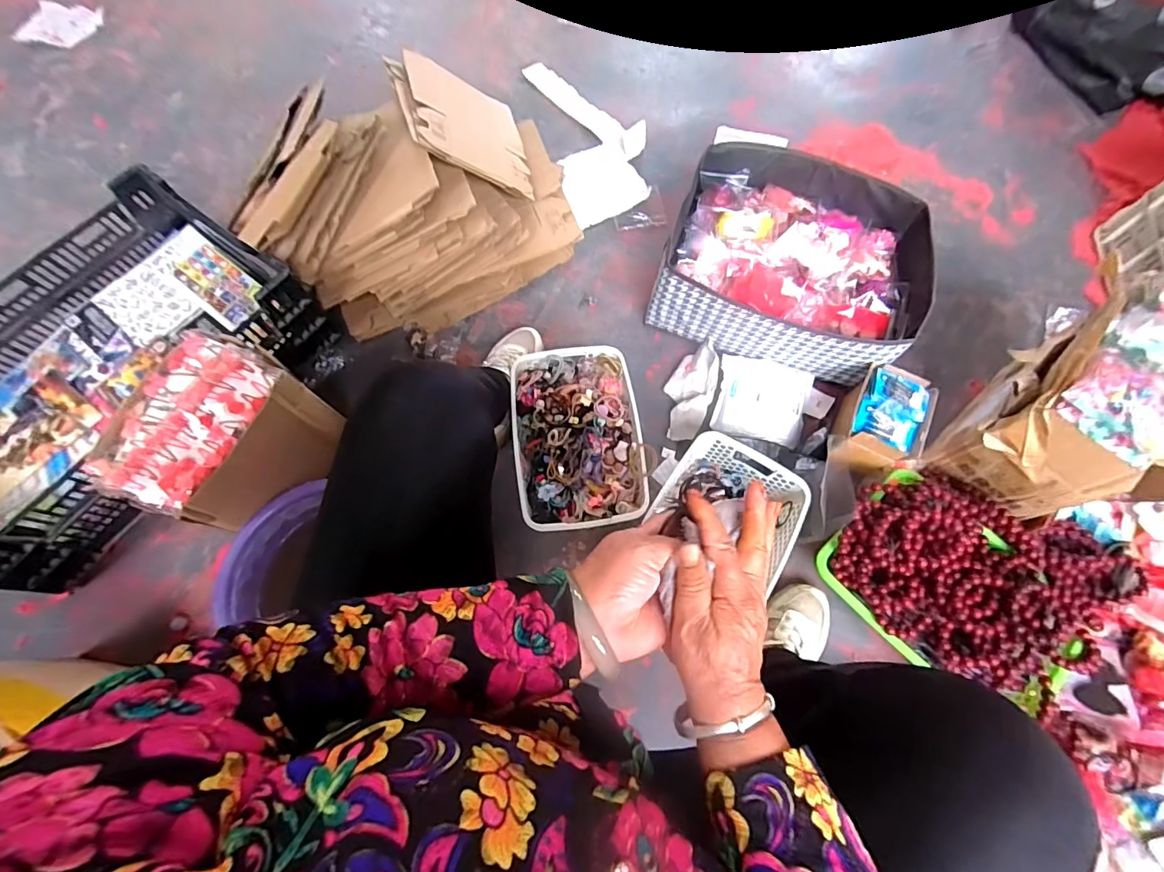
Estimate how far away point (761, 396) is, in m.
0.84
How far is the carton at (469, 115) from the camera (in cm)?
93.1
